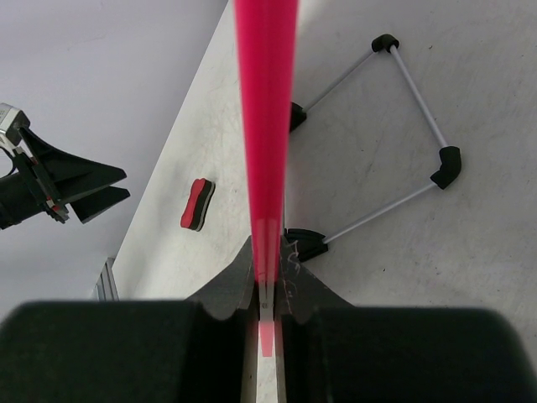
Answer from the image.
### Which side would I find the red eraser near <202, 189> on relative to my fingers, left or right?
Left.

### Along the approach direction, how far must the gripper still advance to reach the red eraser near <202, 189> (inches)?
8.4 in.

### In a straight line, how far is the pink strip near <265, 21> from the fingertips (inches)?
4.6 in.

